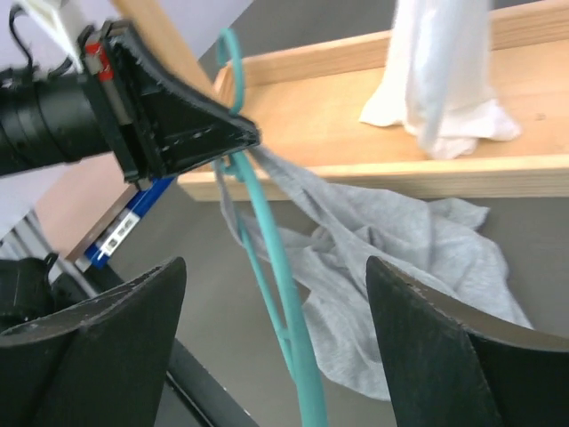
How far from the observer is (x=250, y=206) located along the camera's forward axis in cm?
47.5

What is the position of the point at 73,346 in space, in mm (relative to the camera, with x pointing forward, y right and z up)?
(68, -42, -26)

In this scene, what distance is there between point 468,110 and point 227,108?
10.65 inches

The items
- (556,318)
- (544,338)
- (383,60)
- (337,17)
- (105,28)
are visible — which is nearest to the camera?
(544,338)

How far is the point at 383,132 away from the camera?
45.0cm

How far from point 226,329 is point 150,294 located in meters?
0.313

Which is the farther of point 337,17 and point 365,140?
point 337,17

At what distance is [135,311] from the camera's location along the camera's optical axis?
0.097 meters

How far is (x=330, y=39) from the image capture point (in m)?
0.586

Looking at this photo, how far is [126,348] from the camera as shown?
0.092m

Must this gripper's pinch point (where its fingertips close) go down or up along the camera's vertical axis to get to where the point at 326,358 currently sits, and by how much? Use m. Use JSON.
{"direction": "down", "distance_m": 0.108}

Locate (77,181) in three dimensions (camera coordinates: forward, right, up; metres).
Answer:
(0.614, -0.368, 0.062)

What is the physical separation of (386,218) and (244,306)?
19.2 cm

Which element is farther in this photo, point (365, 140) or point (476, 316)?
point (365, 140)

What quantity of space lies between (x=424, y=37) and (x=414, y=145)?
18.7 cm

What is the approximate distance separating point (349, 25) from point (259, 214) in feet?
1.629

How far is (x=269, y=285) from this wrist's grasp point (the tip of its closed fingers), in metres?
0.261

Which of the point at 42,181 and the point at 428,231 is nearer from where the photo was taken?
the point at 428,231

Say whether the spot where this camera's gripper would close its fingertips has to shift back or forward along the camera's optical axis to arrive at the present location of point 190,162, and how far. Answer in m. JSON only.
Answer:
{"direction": "forward", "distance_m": 0.117}

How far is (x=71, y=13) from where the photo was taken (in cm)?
18.7

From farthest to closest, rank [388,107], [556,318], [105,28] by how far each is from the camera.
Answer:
[388,107]
[556,318]
[105,28]

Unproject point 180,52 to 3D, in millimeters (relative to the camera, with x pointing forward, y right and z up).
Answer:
(435, -130, 205)

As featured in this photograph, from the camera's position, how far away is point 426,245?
1.064 feet

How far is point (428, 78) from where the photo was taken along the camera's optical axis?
0.267m

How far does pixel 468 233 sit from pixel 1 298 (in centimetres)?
47.4

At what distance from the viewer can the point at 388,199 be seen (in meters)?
0.345

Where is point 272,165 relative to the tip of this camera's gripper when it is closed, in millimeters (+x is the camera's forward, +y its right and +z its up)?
(148, -6, 64)
